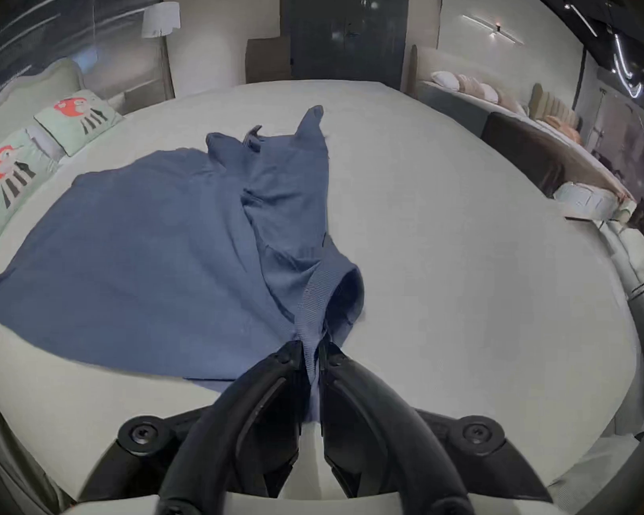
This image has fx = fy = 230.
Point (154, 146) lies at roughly 0.345 meters from the camera.
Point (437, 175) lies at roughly 0.262 meters from the camera.
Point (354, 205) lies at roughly 0.212 meters from the camera.
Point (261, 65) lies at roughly 1.297 meters from the camera.
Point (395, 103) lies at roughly 0.577 meters from the camera.
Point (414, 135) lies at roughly 0.365 meters from the camera.
